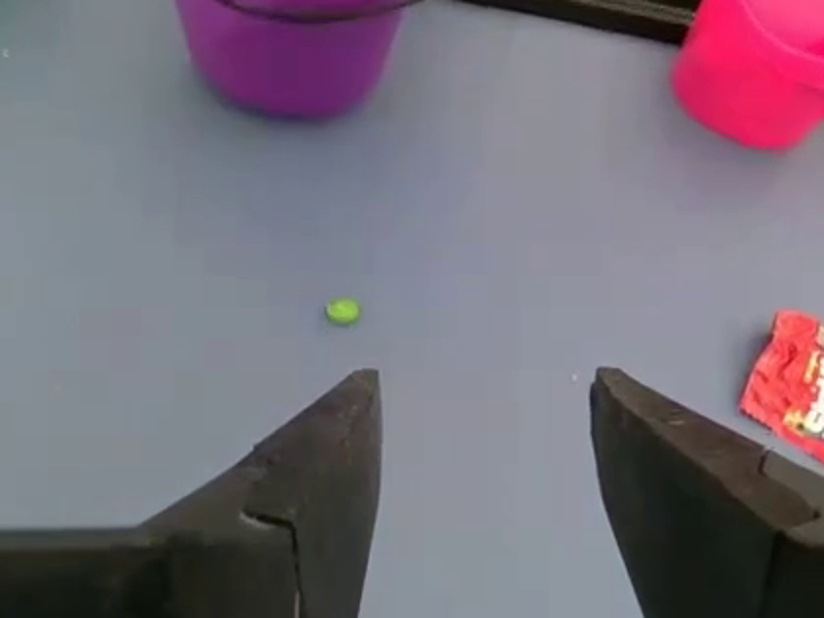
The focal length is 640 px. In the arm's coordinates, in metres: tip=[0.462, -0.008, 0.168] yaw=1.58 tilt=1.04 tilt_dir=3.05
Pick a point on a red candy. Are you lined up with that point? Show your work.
Red candy: at (821, 392)
Spot straight below the gripper: (379, 608)
Error right in the image ≈ 0.225 m
Error up in the image ≈ 0.107 m
Image right, in the arm's axes = (cos(yaw), sin(yaw)) = (cos(1.58), sin(1.58)) = (-0.009, 1.000)
Image up, in the arm's axes = (-sin(yaw), cos(yaw)) = (-1.000, -0.009)
Move = error right * image right + error up * image up = 0.225 * (-0.009, 1.000) + 0.107 * (-1.000, -0.009) = (-0.109, 0.224) m
New position = tip + move = (0.462, -0.008) + (-0.109, 0.224) = (0.353, 0.216) m
Length of the move = sqrt((-0.109)^2 + 0.224^2) = 0.249 m
Lined up (within 0.02 m)? 0.249 >= 0.02, so no
